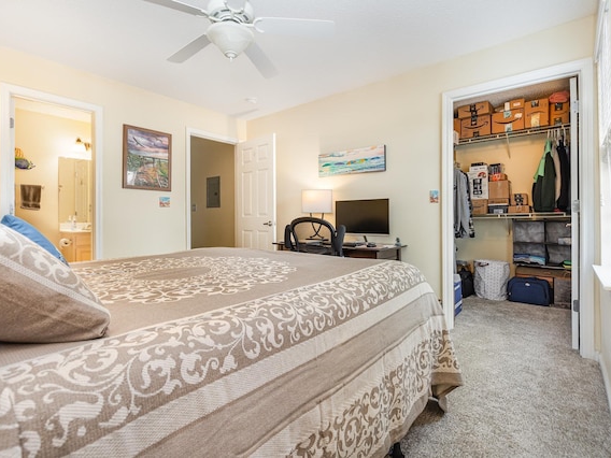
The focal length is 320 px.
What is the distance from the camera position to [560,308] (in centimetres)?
373

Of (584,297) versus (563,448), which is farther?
(584,297)

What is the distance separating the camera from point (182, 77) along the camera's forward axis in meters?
3.42

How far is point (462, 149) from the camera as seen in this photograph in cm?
477

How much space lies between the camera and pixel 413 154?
10.9 feet

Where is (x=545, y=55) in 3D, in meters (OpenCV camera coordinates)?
(1.94, -1.40, 2.64)

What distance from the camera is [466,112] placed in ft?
14.1

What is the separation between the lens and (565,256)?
4.07 meters

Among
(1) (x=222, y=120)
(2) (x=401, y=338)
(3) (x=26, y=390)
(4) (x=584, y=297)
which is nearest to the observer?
(3) (x=26, y=390)

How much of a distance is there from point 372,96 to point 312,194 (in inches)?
50.6

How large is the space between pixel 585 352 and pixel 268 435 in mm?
2728

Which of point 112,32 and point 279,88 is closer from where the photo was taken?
point 112,32

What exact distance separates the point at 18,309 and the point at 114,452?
29cm

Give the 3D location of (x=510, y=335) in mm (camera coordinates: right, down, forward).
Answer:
(1772, 927, 2822)

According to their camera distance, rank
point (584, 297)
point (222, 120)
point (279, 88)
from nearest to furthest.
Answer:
point (584, 297)
point (279, 88)
point (222, 120)

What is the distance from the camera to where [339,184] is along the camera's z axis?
3912 millimetres

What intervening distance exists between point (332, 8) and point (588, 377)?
3.01 m

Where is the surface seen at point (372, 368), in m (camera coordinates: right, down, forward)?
(0.23, 0.48, 1.11)

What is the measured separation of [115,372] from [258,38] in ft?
9.38

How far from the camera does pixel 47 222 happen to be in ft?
14.2

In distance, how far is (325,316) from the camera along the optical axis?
95 centimetres

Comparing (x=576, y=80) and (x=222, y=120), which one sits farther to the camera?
(x=222, y=120)

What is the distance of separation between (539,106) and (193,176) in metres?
5.49
